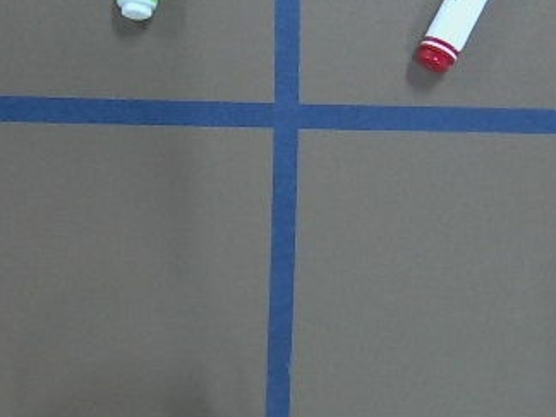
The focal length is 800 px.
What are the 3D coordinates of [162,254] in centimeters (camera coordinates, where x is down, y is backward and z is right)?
(1.9, -32.2, -4.7)

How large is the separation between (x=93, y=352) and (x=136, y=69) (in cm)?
11.6

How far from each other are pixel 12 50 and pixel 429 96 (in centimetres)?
16.8

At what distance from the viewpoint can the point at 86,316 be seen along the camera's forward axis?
0.319 m

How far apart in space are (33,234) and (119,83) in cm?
7.0

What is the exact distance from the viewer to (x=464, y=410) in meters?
0.327

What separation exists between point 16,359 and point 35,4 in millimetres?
142

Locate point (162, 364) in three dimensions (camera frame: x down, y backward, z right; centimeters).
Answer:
(6.4, -32.0, -4.7)

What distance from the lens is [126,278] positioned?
1.052 ft

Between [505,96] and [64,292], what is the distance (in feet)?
0.644

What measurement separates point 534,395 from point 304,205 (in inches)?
4.92

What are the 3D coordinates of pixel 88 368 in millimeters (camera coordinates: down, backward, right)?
(65, -319, -77)

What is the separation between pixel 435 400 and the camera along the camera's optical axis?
0.327 metres

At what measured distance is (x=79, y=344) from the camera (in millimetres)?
319

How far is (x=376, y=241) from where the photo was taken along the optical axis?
328mm

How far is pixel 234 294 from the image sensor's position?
32.3 cm

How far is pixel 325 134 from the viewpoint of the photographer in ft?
1.076

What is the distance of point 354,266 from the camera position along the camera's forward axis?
12.86 inches
